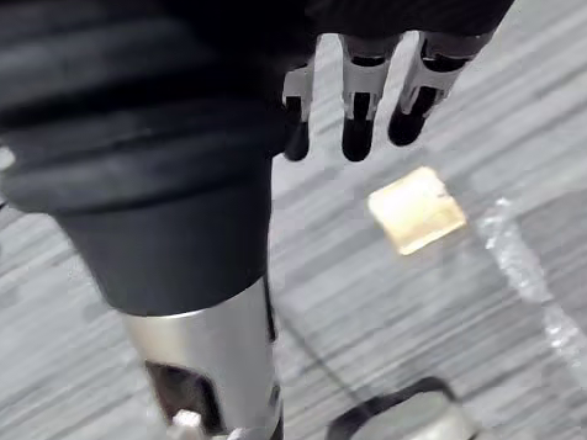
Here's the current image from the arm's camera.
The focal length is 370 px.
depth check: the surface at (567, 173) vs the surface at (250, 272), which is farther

the surface at (567, 173)

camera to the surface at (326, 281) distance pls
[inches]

roughly 23 inches

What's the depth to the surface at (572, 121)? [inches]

roughly 22 inches

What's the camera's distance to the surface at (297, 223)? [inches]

roughly 25 inches

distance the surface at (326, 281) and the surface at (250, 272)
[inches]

roughly 21 inches

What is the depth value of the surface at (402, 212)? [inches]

roughly 23 inches

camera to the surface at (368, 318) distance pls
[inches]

roughly 22 inches

